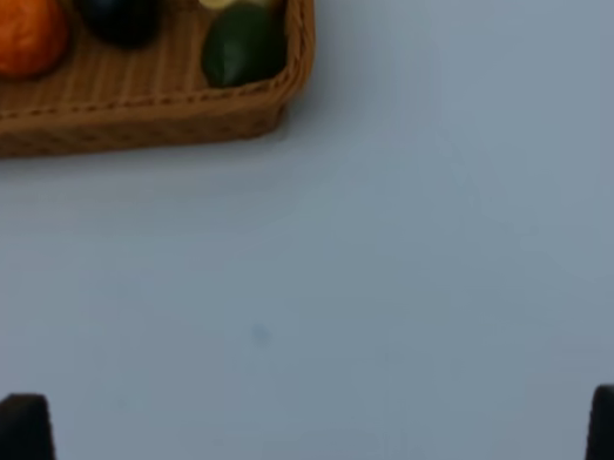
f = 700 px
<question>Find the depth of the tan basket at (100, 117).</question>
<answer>Depth: 45.6 cm.</answer>
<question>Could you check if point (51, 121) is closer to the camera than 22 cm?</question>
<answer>No.</answer>
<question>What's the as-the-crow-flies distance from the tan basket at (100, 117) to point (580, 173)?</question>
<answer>I'd say 30.9 cm.</answer>
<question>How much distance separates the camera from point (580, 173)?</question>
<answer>Depth: 45.8 cm.</answer>
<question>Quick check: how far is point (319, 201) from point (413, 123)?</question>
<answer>I get 9.1 cm.</answer>
